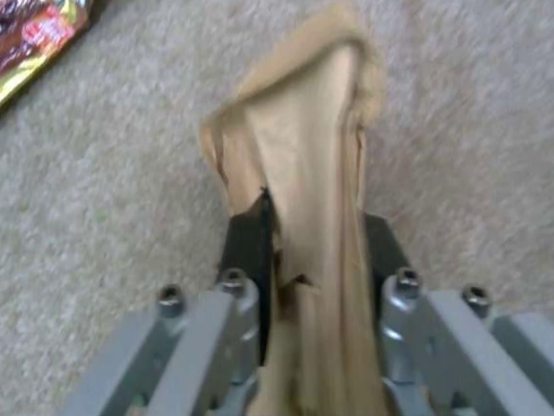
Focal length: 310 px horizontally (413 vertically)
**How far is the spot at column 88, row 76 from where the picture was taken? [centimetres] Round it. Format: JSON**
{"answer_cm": 17}

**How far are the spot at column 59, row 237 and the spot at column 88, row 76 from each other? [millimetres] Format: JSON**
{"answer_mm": 66}

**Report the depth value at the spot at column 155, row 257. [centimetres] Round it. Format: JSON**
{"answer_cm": 15}

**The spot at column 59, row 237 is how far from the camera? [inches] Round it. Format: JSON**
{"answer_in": 6}

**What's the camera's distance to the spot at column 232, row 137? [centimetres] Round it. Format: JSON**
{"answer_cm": 14}

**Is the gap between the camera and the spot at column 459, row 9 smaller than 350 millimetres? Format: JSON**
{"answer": true}

